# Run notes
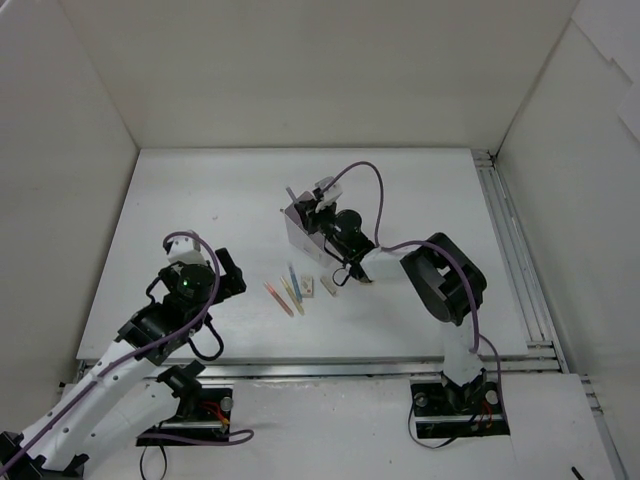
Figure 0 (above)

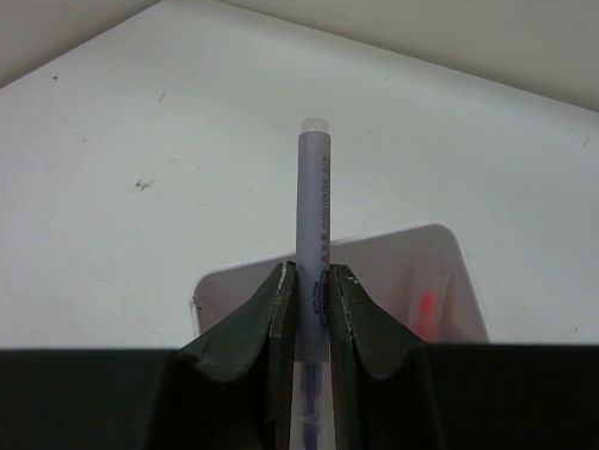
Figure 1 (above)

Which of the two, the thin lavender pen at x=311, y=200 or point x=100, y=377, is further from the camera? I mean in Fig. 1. The thin lavender pen at x=311, y=200.
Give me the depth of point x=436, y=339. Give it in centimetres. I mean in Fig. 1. Approx. 18 centimetres.
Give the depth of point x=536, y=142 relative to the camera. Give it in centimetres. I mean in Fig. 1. Approx. 38 centimetres.
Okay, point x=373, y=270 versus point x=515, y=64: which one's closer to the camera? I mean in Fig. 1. Point x=373, y=270.
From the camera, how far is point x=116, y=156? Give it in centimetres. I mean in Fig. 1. Approx. 43 centimetres.
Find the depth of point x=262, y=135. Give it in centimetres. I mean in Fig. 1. Approx. 42 centimetres.
